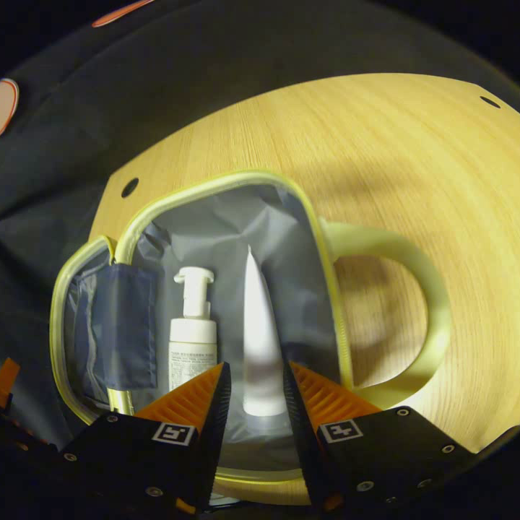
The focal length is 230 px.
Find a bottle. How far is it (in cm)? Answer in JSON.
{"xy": [191, 347], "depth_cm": 18.1}
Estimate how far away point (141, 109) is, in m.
0.30
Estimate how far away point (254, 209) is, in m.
0.20
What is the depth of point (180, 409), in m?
0.09
